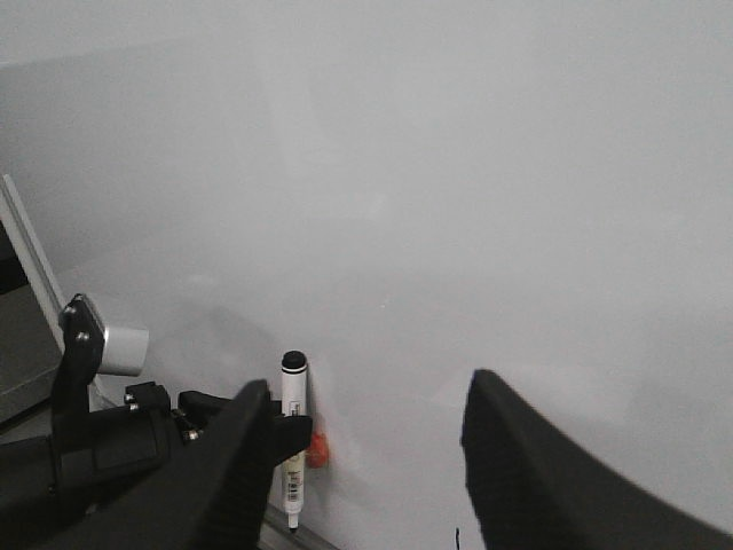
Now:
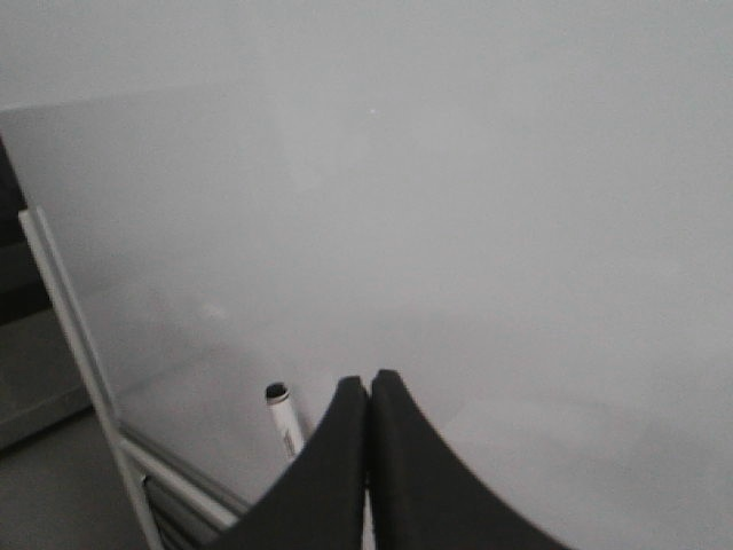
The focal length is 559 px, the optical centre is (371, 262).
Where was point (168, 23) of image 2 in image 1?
out of view
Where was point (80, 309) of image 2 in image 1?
[57, 282]
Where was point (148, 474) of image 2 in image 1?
hidden
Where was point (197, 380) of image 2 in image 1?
[184, 352]
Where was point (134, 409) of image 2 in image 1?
[119, 383]
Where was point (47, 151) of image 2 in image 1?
[13, 115]
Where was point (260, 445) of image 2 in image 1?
hidden
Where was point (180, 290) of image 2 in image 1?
[162, 258]
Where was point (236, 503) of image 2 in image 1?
hidden
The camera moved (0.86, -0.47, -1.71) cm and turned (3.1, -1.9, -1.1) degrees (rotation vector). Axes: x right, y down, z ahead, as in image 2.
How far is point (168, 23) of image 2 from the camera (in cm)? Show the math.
Match in image 1: out of view, so can't triangulate
Depth ≈ 34.7 cm
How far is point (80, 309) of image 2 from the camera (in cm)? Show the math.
Match in image 1: (57, 282)
Lens distortion: small
Corrected for the turn = (57, 282) rotated by (-3.1, 1.9, 1.1) degrees = (79, 306)
Shift in y = 306 - 309 = -3 px, too small to triangulate
Depth ≈ 72.5 cm
